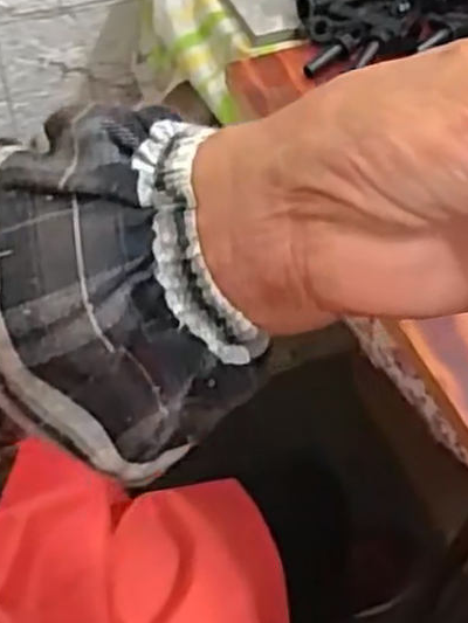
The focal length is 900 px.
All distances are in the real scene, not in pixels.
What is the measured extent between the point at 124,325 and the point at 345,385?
1.096m

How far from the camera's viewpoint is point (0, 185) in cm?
23.9

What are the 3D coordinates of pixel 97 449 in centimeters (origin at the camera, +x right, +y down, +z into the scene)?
(-3.7, 3.7, 26.9)

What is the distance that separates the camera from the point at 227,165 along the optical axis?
0.763ft

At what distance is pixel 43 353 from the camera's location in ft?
0.776

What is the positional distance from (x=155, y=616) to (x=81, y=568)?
6.7 cm

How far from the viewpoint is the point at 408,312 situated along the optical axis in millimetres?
236

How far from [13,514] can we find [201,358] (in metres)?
0.346

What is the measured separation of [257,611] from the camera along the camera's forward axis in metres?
0.585

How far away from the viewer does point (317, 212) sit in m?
0.218

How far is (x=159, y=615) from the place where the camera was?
57.1 cm

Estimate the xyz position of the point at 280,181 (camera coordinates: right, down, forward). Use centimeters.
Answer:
(1.1, -3.2, 21.9)

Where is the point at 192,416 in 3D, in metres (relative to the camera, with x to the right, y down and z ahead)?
(-0.011, 0.030, 0.279)

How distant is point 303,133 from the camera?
0.702 feet

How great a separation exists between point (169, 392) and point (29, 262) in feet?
0.169

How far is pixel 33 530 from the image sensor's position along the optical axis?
0.556 meters
